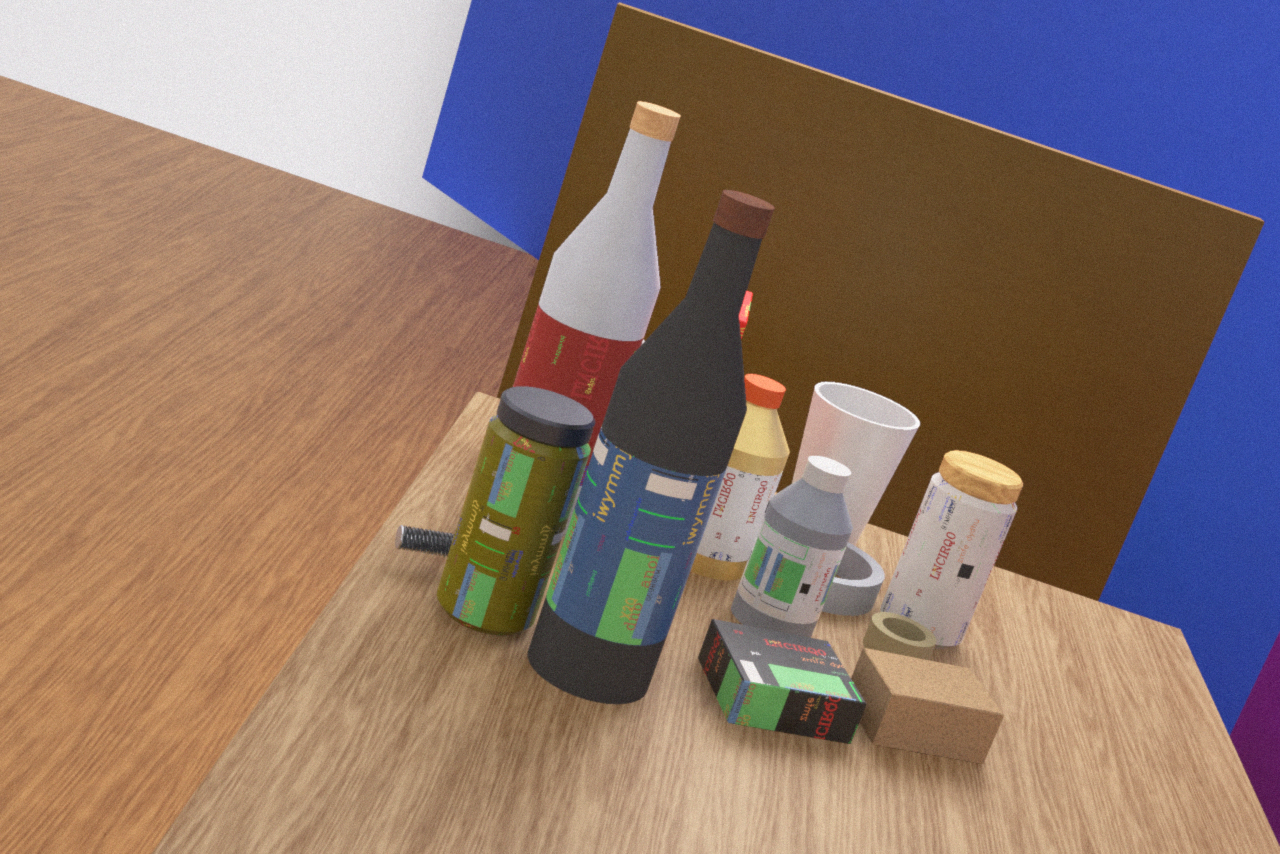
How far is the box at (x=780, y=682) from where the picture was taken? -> around 107 cm
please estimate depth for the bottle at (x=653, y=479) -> around 99 cm
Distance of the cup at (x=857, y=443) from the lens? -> around 135 cm
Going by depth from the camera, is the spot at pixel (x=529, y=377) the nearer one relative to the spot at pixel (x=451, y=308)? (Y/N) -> Y
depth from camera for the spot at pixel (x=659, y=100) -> around 169 cm
